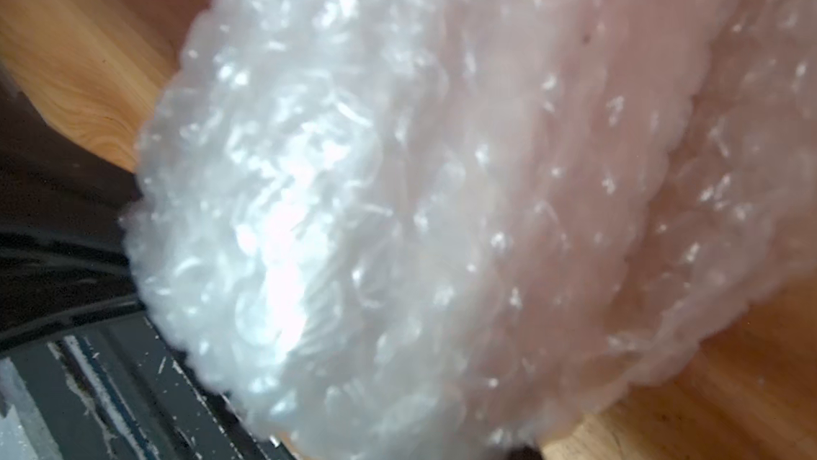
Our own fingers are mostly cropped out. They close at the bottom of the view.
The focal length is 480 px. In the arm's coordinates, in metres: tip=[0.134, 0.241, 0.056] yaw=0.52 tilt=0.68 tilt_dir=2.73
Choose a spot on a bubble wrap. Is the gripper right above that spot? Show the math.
Bubble wrap: pixel (577, 41)
Where the gripper would land: (547, 380)
Error right in the image ≈ 0.029 m
Error up in the image ≈ 0.061 m
Image right, in the arm's axes = (cos(yaw), sin(yaw)) = (cos(0.52), sin(0.52)) = (0.868, 0.497)
Image up, in the arm's axes = (-sin(yaw), cos(yaw)) = (-0.497, 0.868)
Move = error right · image right + error up · image up = 0.029 · (0.868, 0.497) + 0.061 · (-0.497, 0.868) = (-0.005, 0.067) m
Goal = tip + move = (0.134, 0.241) + (-0.005, 0.067) = (0.129, 0.308) m
Distance to move = √((-0.005)² + 0.067²) = 0.067 m
Lined up (within 0.02 m)? 0.067 ≥ 0.02, so no
